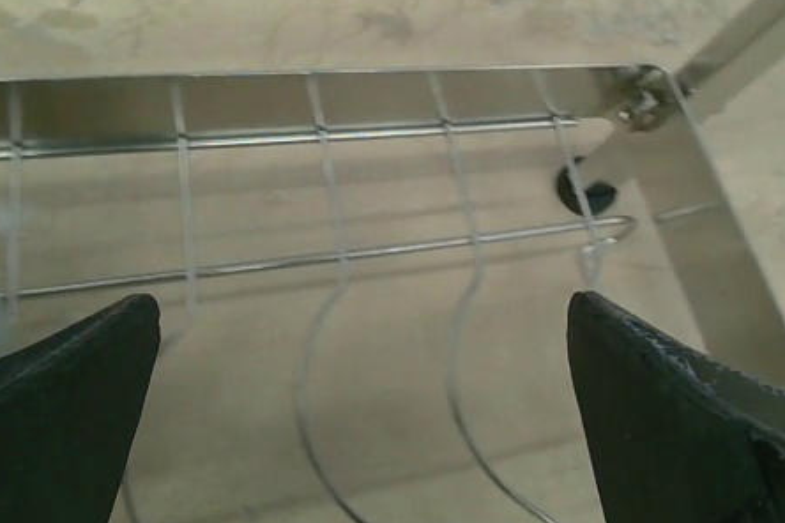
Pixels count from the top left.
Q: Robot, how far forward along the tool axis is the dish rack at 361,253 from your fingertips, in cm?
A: 6.0 cm.
